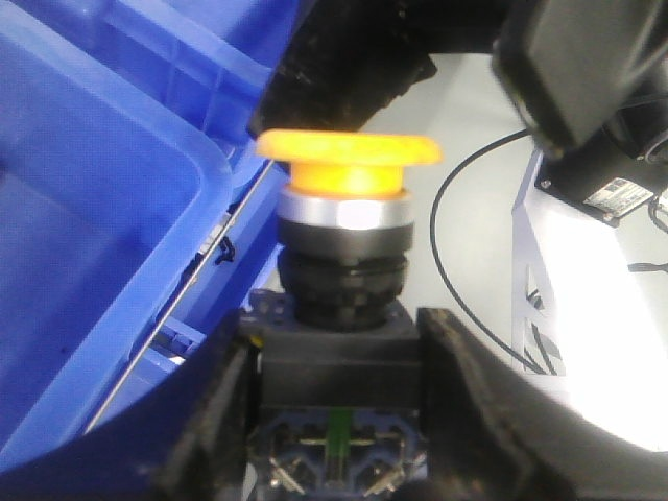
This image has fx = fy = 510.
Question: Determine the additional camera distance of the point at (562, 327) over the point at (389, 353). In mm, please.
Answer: 338

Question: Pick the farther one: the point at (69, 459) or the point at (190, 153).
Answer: point at (190, 153)

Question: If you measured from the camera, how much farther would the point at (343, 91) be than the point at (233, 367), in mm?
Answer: 57

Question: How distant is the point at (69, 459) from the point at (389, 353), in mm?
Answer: 59

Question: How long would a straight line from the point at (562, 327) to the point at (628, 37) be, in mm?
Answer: 398

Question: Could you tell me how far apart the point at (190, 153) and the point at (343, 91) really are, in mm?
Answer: 112

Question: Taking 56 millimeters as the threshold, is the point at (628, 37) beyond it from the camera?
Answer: yep

